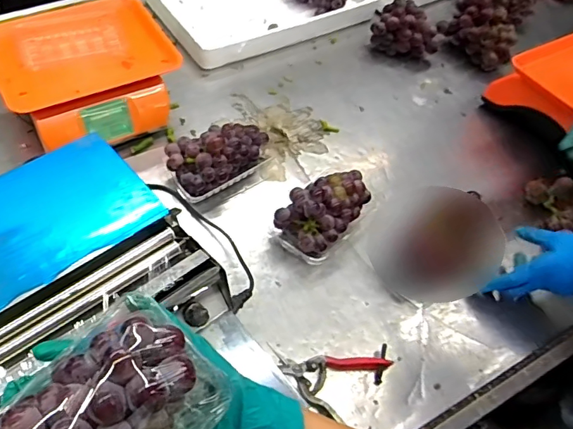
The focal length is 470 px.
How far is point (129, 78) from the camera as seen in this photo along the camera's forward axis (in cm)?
79.8

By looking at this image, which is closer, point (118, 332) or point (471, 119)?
point (118, 332)

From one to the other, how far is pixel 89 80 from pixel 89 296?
1.454 feet

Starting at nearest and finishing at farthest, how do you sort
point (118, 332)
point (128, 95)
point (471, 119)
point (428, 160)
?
point (118, 332) < point (128, 95) < point (428, 160) < point (471, 119)

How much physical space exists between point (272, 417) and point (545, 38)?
145.2 cm

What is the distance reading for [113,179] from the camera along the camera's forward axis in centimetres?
57.0

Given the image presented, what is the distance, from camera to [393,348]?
2.370ft

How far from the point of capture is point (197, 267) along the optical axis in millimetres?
521

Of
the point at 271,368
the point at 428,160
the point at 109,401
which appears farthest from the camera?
the point at 428,160

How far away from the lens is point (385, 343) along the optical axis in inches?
27.88

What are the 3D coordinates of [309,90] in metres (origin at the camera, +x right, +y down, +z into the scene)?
(0.041, -0.263, 1.062)

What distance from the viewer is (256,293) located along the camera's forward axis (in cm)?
72.4

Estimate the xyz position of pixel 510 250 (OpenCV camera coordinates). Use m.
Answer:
(0.362, 0.064, 0.867)

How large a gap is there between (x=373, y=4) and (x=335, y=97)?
394 millimetres

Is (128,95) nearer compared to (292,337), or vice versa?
(292,337)

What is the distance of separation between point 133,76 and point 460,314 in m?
0.664

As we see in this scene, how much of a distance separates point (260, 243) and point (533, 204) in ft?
1.721

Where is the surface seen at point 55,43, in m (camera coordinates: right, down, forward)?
(-0.411, -0.304, 0.799)

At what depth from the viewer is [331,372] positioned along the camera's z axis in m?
0.669

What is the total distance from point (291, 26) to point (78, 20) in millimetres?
515

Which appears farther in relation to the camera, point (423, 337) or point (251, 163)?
point (251, 163)

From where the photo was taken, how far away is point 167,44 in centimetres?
83.4

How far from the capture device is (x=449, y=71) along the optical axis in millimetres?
1218
